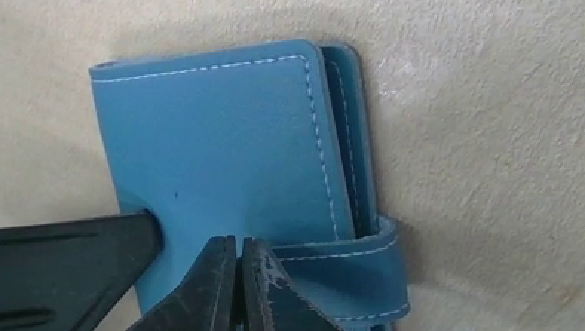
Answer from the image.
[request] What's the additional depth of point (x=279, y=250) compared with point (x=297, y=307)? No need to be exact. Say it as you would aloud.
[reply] two inches
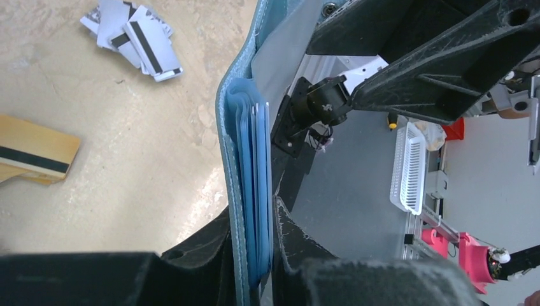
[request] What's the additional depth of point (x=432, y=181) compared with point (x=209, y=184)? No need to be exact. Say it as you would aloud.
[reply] eighty-one inches
